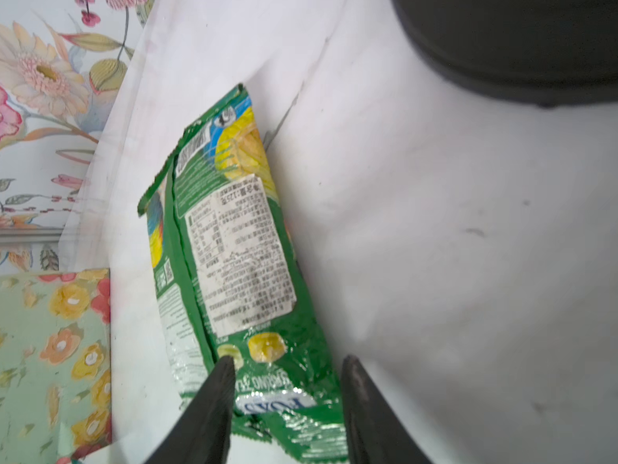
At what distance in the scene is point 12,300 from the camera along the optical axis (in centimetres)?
25.4

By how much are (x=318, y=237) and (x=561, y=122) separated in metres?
0.082

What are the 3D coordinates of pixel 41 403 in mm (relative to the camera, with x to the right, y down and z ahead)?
(-288, 172, 265)

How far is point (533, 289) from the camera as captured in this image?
0.252 feet

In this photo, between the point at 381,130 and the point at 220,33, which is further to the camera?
the point at 220,33

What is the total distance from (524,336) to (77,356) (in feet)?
1.343

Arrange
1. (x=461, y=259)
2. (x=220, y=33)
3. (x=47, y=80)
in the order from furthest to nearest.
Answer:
1. (x=47, y=80)
2. (x=220, y=33)
3. (x=461, y=259)

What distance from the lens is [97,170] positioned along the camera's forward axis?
0.384m

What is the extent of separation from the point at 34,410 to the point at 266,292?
348 millimetres

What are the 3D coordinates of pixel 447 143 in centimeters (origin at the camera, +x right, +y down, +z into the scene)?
(4.4, -2.7, 8.8)

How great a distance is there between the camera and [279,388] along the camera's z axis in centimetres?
10.3

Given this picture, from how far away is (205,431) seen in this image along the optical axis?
6.4cm

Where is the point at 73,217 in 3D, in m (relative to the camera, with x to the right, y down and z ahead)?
(-0.502, -0.028, 0.516)

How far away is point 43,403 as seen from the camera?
0.267 metres

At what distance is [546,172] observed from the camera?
75mm

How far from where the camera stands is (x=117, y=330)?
312 mm

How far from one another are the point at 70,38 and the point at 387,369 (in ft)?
1.522

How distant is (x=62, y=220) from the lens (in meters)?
0.650

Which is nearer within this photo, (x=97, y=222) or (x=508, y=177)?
(x=508, y=177)

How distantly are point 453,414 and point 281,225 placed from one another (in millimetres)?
83

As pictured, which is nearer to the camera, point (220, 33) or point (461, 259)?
point (461, 259)

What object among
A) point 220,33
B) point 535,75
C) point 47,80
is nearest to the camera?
point 535,75

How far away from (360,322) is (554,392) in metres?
0.054
